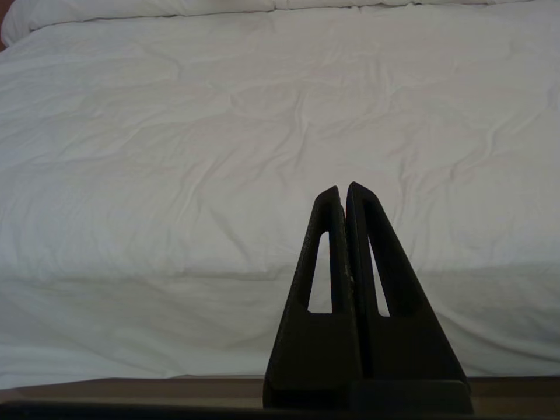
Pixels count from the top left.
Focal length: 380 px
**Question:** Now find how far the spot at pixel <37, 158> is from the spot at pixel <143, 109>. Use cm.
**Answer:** 19.5 cm

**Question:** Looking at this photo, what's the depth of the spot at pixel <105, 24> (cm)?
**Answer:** 109.4 cm

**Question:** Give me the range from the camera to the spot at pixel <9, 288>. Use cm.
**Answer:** 52.0 cm

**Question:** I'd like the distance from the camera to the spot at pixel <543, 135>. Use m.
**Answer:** 0.567 m

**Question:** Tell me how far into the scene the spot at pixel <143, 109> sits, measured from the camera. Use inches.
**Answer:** 28.3 in

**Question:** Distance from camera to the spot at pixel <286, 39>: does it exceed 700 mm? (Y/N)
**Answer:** Y

